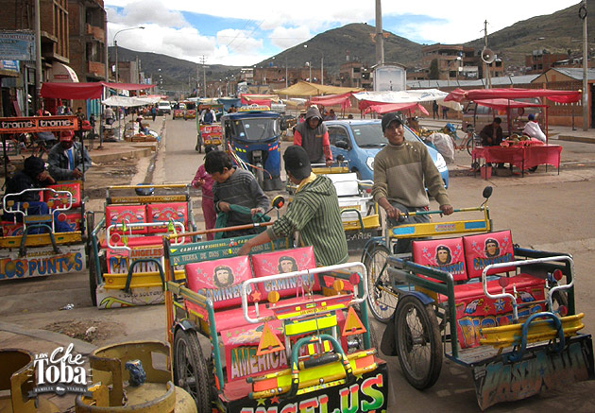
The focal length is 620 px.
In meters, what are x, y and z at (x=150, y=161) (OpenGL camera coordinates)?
(-6.17, 1.90, -26.19)

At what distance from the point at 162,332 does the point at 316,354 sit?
121 inches

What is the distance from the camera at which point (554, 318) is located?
4.36m

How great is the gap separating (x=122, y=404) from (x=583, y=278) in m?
6.51

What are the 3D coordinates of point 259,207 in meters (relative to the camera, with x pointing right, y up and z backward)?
(-0.39, -0.01, -6.37)

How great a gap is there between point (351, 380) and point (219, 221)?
308 centimetres

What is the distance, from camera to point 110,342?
20.4 feet

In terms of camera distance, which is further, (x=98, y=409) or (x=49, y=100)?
(x=49, y=100)

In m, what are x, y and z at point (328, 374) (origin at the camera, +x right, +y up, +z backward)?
(0.19, -1.03, -3.84)

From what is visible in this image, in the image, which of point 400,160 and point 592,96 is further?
point 592,96

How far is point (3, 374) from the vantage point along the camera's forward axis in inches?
132

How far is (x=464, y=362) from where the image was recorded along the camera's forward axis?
4359 mm

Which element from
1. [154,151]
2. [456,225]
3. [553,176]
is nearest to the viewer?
[456,225]

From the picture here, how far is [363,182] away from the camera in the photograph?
1088cm

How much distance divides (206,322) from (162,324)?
2760 mm

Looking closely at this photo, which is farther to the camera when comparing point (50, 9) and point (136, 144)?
point (50, 9)

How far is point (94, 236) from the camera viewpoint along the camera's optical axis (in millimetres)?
7262

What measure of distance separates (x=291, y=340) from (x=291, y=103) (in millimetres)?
45576

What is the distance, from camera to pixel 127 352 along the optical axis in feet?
11.7

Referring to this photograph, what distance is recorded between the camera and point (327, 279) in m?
5.02

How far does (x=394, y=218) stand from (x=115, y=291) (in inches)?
136

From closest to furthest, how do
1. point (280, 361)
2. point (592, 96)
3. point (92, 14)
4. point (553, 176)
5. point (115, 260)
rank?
point (280, 361) < point (115, 260) < point (553, 176) < point (592, 96) < point (92, 14)

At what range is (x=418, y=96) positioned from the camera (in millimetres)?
21609
